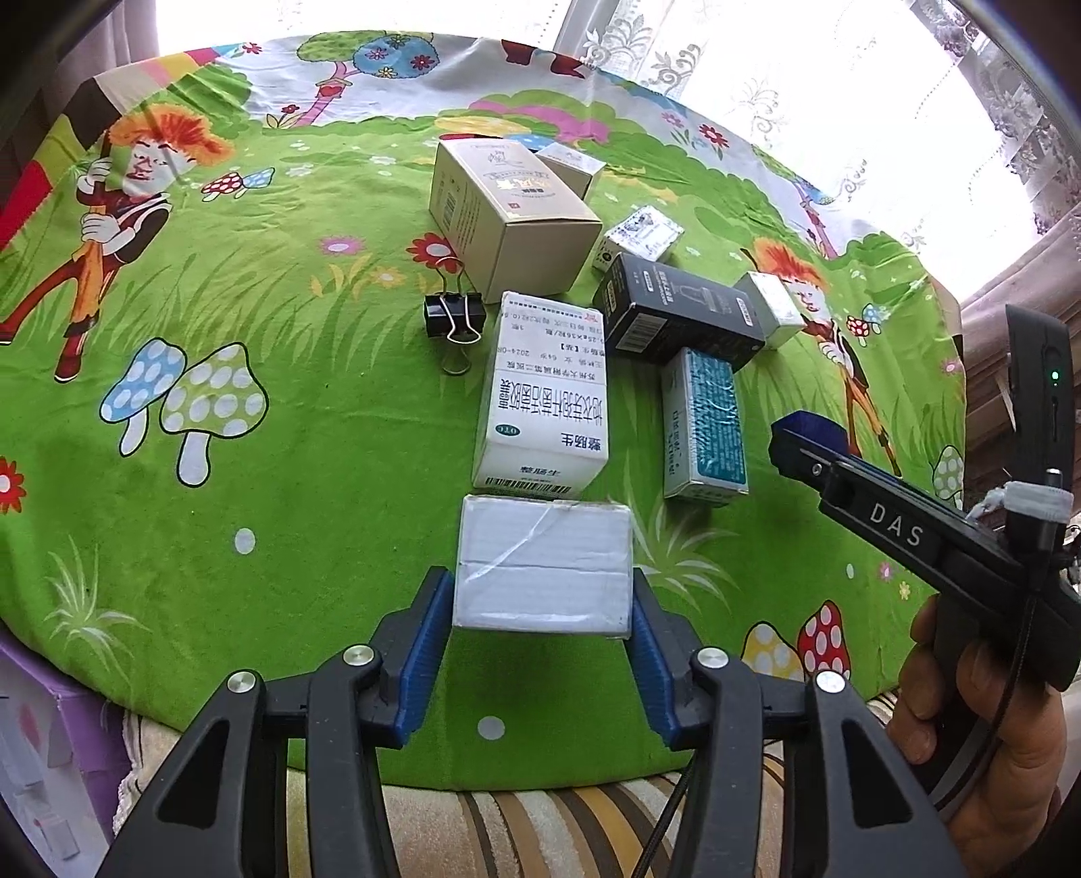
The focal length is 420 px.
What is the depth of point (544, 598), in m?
0.10
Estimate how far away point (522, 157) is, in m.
0.18
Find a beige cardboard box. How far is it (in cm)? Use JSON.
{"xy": [514, 217], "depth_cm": 15.2}
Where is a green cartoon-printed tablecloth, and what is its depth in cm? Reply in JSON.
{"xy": [271, 473], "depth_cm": 13.7}
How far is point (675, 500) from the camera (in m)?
0.18
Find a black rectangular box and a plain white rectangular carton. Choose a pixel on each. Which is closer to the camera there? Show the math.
Black rectangular box: pixel (683, 318), depth ≈ 17.4 cm
Plain white rectangular carton: pixel (544, 564), depth ≈ 10.0 cm
Comparison: 10.0 < 17.4
Answer: plain white rectangular carton
